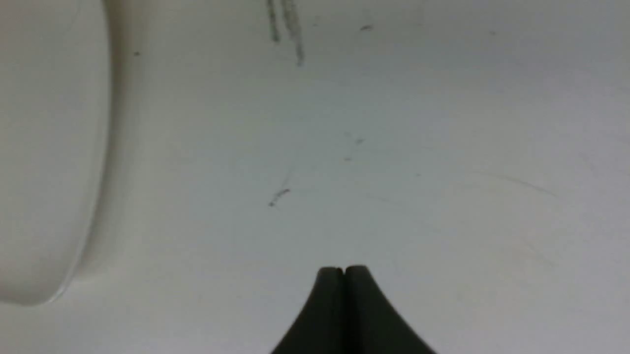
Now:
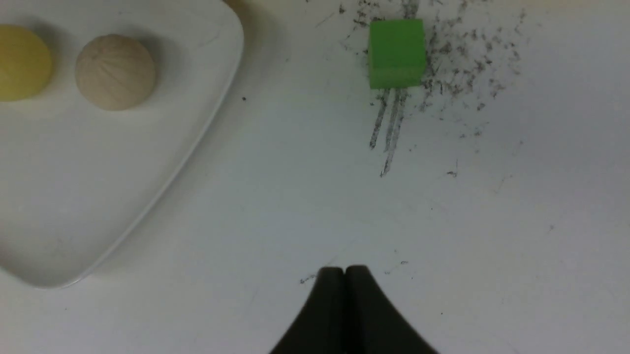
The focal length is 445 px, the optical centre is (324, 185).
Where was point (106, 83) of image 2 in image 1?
out of view
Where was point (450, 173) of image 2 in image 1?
[363, 28]
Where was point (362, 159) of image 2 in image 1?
[271, 57]
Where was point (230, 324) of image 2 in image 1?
[215, 268]
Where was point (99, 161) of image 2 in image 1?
[36, 172]
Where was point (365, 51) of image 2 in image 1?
out of view
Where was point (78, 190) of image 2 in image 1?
[30, 206]
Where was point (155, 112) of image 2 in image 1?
[63, 104]
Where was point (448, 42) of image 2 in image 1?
out of view
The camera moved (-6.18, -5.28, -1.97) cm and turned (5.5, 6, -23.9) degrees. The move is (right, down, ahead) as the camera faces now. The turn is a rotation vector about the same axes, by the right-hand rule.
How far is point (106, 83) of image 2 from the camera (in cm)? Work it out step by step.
In image 1: out of view, so can't triangulate
Depth by eye: about 29.8 cm
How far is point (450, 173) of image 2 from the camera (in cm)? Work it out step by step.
In image 1: (363, 28)
Lens distortion: small
Without the rotation = (363, 28) rotated by (-5.5, -6, 23.9) degrees = (367, 93)
Disparity in x = 367 - 450 = -83 px
Pixels from centre = 367 - 324 = 43 px
Depth = (focal length * move right - pixels from centre * move ahead) / disparity = (445 * (-6.18) - 43 * (-1.97)) / (-83) = (-2750.1 - (-84.71)) / (-83) = -2665.39 / (-83) = 32.1 cm
